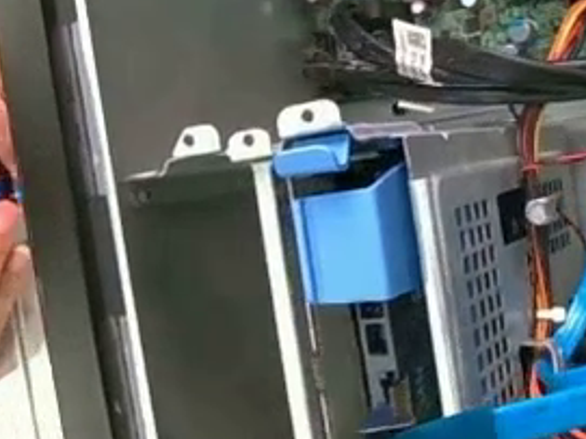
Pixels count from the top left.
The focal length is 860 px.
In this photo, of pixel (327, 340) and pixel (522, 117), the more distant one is pixel (522, 117).
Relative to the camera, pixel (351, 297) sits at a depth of 20.4 centimeters.
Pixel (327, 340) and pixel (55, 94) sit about 9.4 centimeters from each other.
